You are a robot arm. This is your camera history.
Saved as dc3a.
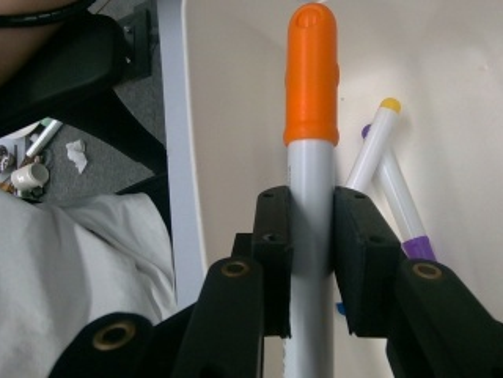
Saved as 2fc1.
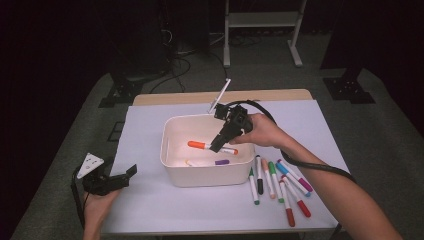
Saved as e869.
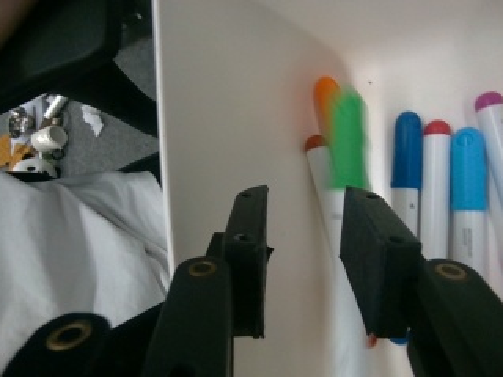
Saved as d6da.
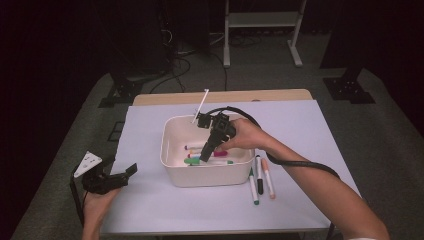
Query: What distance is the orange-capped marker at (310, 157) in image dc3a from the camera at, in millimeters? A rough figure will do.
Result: 100mm
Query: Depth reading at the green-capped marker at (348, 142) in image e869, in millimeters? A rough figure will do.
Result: 200mm
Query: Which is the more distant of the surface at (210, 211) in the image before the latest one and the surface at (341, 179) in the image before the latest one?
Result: the surface at (341, 179) in the image before the latest one
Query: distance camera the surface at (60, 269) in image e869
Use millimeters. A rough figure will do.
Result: 356mm
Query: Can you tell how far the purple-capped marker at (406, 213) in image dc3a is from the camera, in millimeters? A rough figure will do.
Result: 227mm
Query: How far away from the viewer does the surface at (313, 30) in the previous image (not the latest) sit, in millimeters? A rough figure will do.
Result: 192mm
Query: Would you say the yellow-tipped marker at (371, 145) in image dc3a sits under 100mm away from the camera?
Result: no
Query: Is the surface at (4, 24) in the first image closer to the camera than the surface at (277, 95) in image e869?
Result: no
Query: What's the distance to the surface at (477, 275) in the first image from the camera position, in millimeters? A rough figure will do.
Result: 208mm
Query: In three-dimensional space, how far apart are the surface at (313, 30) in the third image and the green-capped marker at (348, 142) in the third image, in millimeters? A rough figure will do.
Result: 67mm
